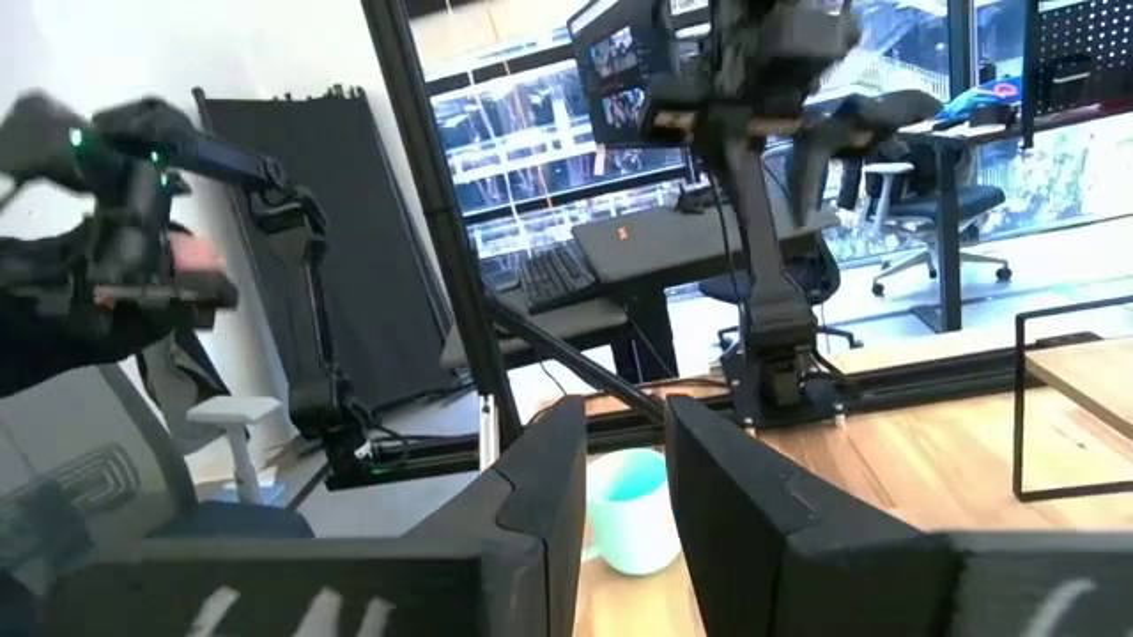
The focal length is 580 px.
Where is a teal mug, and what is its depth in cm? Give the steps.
Position in the image: (634, 540)
Endpoints: (630, 450), (635, 573)
Size in the image = √((635 − 630)² + (573 − 450)²) = 123 px
Physical size ≈ 11.3 cm
Depth = focal length × physical size ÷ size in the image = 580 × 11.3 ÷ 123 = 53.3 cm
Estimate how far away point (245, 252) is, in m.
3.129
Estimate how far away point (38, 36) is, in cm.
246.0
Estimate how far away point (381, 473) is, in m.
0.831
